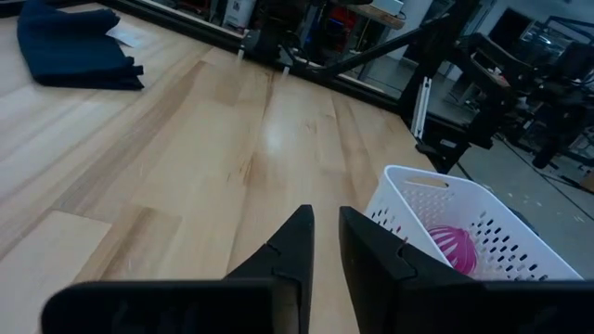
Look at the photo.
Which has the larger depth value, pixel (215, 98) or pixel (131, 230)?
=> pixel (215, 98)
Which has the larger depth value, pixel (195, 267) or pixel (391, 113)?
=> pixel (391, 113)
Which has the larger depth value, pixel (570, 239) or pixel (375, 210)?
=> pixel (570, 239)
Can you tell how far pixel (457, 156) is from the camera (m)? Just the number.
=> 0.822
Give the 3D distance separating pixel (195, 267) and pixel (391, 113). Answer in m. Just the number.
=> 0.658
